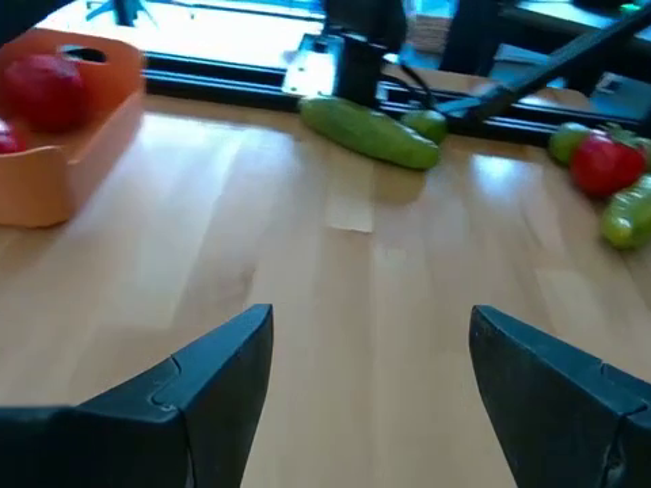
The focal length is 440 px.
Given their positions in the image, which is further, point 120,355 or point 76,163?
point 76,163

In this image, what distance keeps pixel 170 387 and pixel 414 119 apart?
44.6cm

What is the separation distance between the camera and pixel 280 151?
0.459 meters

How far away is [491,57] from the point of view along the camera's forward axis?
0.750 m

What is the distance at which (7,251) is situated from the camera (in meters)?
0.330

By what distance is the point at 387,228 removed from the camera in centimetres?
39.3

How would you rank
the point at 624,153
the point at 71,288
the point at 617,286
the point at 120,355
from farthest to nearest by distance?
1. the point at 624,153
2. the point at 617,286
3. the point at 71,288
4. the point at 120,355

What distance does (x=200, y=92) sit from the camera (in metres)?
0.509

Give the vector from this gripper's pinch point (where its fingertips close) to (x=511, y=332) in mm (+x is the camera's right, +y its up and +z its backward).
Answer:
(25, 3, 23)

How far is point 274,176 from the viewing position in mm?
428

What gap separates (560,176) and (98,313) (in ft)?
1.543

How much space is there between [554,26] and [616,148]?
370 millimetres

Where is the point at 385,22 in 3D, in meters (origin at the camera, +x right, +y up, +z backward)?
(0.060, 0.220, -0.435)

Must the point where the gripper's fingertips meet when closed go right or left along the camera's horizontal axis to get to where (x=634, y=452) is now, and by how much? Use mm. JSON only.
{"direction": "right", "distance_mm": 27}

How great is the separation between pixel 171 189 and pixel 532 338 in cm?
37.0

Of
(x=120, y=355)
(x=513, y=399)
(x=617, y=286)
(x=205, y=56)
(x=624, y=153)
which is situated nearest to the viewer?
(x=513, y=399)

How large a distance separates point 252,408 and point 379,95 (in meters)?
0.469

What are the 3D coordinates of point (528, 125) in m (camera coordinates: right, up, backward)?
(0.244, 0.143, -0.524)

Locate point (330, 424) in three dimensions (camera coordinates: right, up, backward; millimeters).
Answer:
(3, -110, -265)

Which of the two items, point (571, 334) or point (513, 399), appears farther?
point (571, 334)

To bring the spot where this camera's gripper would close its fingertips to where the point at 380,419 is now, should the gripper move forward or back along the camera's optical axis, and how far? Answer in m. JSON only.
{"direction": "forward", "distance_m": 0.161}

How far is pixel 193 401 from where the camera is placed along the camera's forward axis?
6.1 cm

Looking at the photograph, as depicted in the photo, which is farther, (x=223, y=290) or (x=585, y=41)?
(x=585, y=41)

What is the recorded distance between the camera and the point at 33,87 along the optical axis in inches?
16.05

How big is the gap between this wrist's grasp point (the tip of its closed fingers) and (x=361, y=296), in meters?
0.228

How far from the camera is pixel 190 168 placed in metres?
0.423

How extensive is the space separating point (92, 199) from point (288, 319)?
0.205 meters
